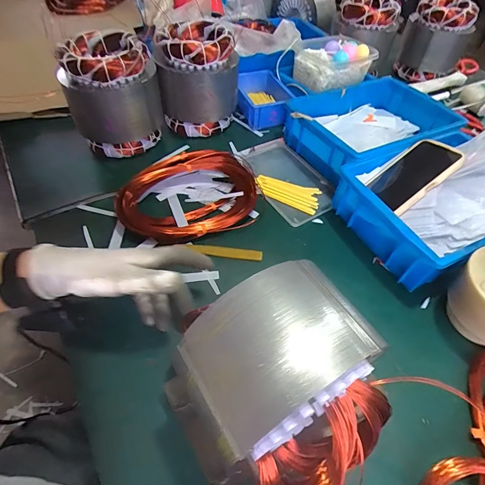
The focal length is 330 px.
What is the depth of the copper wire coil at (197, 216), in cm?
54.6
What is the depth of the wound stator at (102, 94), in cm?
57.2
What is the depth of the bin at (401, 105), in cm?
62.9
